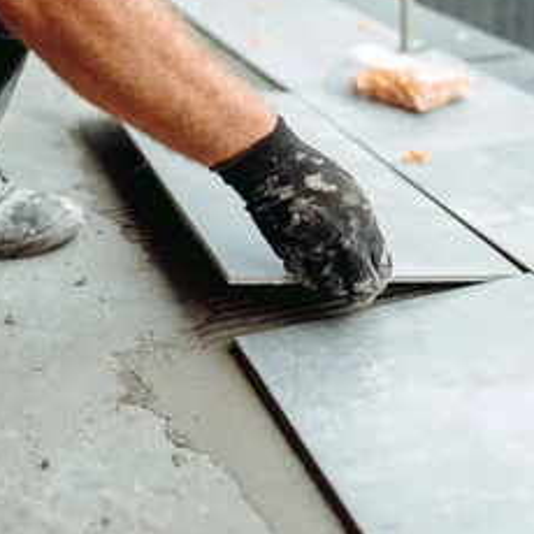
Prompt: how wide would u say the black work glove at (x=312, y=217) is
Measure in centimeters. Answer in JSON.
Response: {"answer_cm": 10.7}

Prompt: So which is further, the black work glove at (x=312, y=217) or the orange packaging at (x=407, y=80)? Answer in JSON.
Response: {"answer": "orange packaging"}

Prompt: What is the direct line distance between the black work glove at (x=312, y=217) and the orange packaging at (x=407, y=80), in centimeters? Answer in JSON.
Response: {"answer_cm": 66.3}

